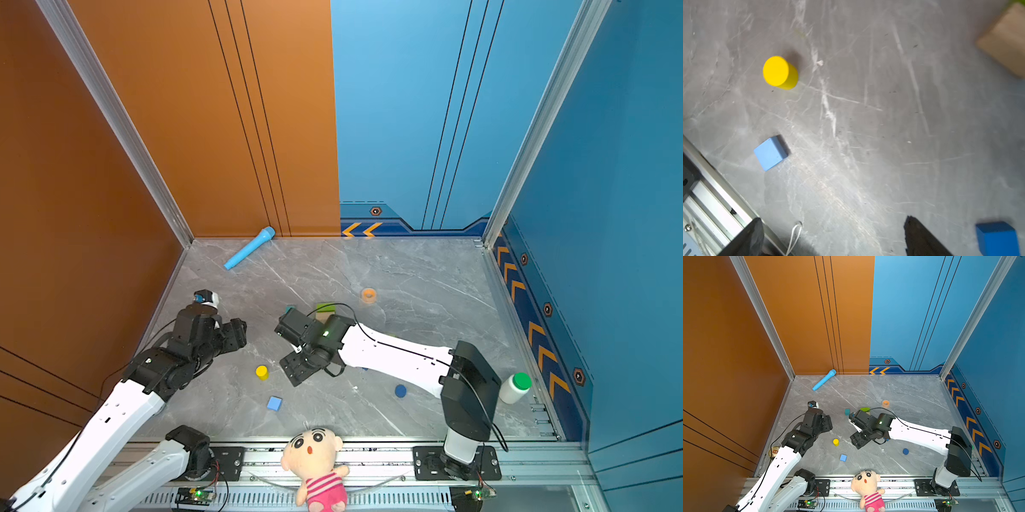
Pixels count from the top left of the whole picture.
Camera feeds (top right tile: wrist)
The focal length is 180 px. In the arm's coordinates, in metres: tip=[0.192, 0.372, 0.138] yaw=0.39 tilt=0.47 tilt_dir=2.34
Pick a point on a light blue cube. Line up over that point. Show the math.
Light blue cube: pixel (770, 153)
Where the gripper would land: (851, 166)
Gap right in the picture ≈ -0.096 m
Gap up in the picture ≈ 0.016 m
Picture right, in the arm's axes = (cos(yaw), sin(yaw)) = (cos(0.39), sin(0.39)) = (0.925, 0.380)
Picture up, in the arm's axes = (-sin(yaw), cos(yaw)) = (-0.380, 0.925)
Move = gap right · picture right + gap up · picture up = -0.096 · (0.925, 0.380) + 0.016 · (-0.380, 0.925) = (-0.095, -0.022) m
Goal = tip + move = (0.192, 0.372) + (-0.095, -0.022) = (0.097, 0.350) m
Length of the move = √((-0.095)² + (-0.022)²) = 0.098 m
Lined up already (within 0.02 m)? 0.098 ≥ 0.02, so no
